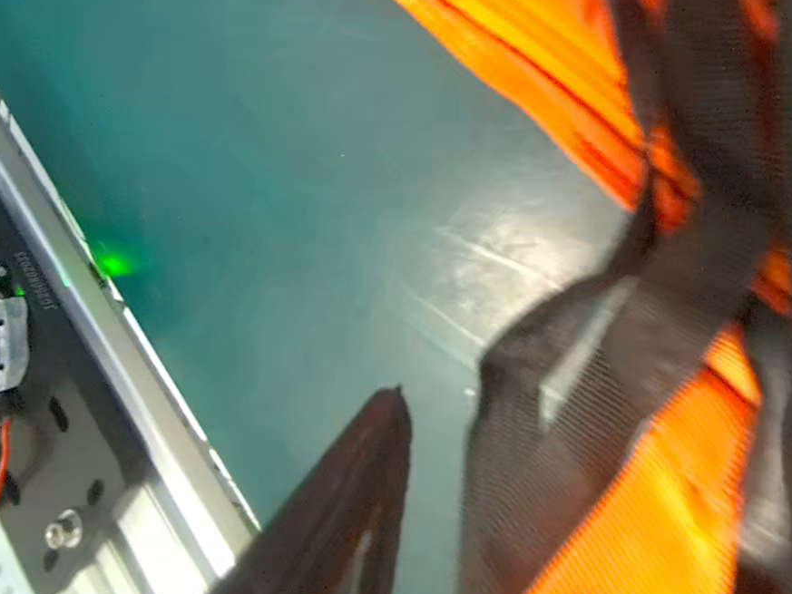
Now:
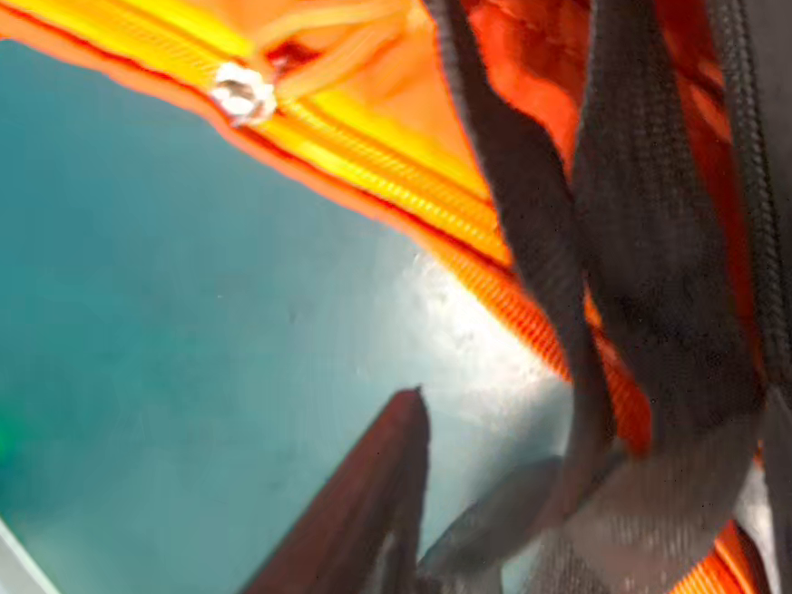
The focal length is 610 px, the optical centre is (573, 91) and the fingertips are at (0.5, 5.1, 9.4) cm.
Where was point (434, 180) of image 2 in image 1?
[552, 36]
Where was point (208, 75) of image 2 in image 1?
out of view
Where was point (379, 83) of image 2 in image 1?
out of view
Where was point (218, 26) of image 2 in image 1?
out of view
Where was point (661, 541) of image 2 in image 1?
[678, 329]
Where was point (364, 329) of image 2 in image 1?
[449, 197]
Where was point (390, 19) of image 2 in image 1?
out of view
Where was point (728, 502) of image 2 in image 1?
[732, 288]
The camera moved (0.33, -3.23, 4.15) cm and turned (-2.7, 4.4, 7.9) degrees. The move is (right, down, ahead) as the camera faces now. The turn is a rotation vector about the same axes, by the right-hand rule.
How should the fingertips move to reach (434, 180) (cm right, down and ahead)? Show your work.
Match in image 1: (552, 36)
Lens distortion: small
Corrected for the turn = (552, 36) rotated by (2.7, -4.4, -7.9) degrees = (495, 13)
Shift in y = 13 - 180 = -167 px
Pixels from centre = 13 - 91 = -78 px
Depth = (focal length * move down - pixels from centre * move ahead) / shift = (610 * (-3.23) - (-78) * 4.15) / (-167) = (-1970.3 - (-323.7)) / (-167) = -1646.6 / (-167) = 9.9 cm
Right of the camera = (x - centre x) * depth / focal length = (434 - 573) * 9.9 / 610 = -2.3 cm
Down from the camera = (y - centre y) * depth / focal length = (180 - 91) * 9.9 / 610 = 1.4 cm
Offset = (right, down, depth) - fingertips = (-2.3, 1.4, 9.9) - (0.5, 5.1, 9.4) = (-2.8, -3.7, 0.5) cm
Between the fingers? no
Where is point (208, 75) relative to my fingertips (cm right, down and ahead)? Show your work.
Match in image 1: out of view, so can't triangulate
Depth ~ 10.8 cm
Right of the camera = (x - centre x) * depth / focal length = (208 - 573) * 10.8 / 610 = -6.5 cm
Down from the camera = (y - centre y) * depth / focal length = (75 - 91) * 10.8 / 610 = -0.3 cm
Offset = (right, down, depth) - fingertips = (-6.5, -0.3, 10.8) - (0.5, 5.1, 9.4) = (-7.0, -5.4, 1.4) cm
Between the fingers? no
